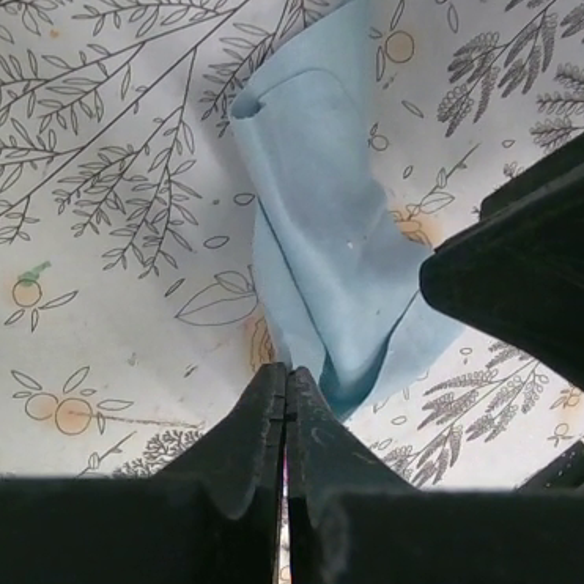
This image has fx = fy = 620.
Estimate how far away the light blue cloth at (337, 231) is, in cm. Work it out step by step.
Physical size ≈ 11.1 cm
Edges: (285, 45), (383, 397)
Size in pixels = √((383 - 285)² + (397 - 45)²) = 365 px
Depth = focal length × physical size / size in pixels = 620 × 11.1 / 365 = 18.9 cm
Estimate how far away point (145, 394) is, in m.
0.197
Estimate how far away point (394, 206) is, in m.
0.198
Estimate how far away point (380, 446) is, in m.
0.224
